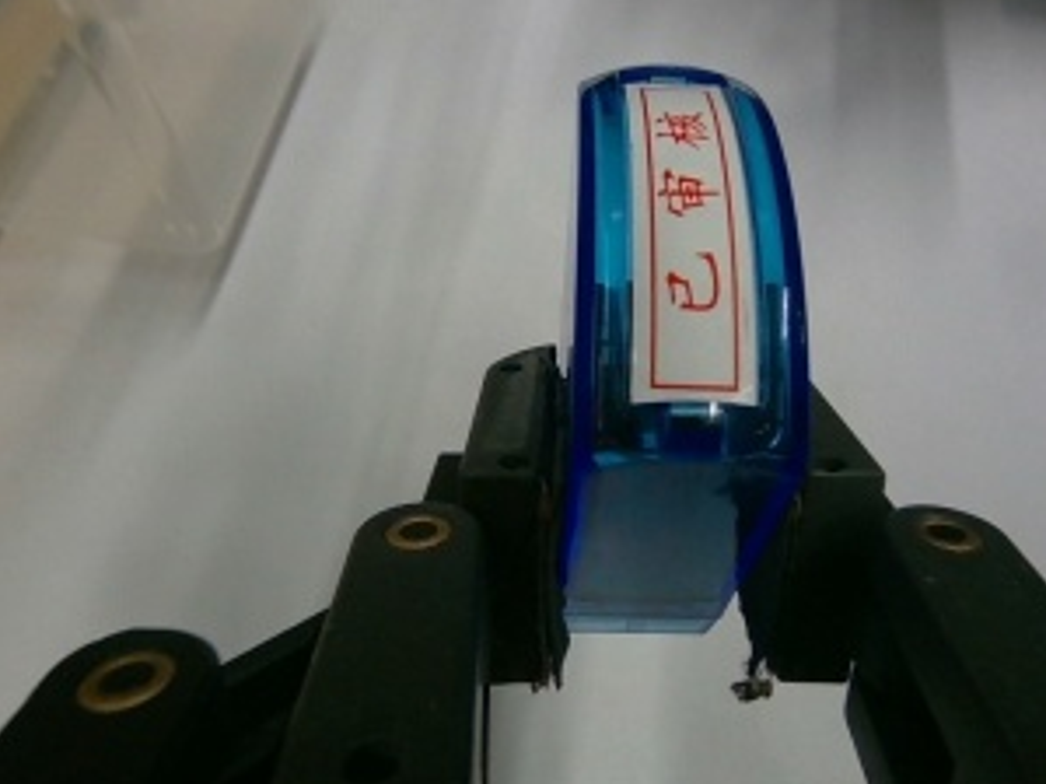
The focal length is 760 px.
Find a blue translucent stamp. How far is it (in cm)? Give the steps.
Pixel: (687, 362)
Edges: (568, 347), (806, 352)
Size in pixels = √((806 − 568)² + (352 − 347)²) = 238 px
Physical size ≈ 2.2 cm
Distance from the camera = focal length × physical size / size in pixels = 760 × 2.2 / 238 = 7.0 cm
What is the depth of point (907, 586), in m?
0.07
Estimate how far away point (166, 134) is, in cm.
15.3
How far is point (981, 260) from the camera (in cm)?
23.0
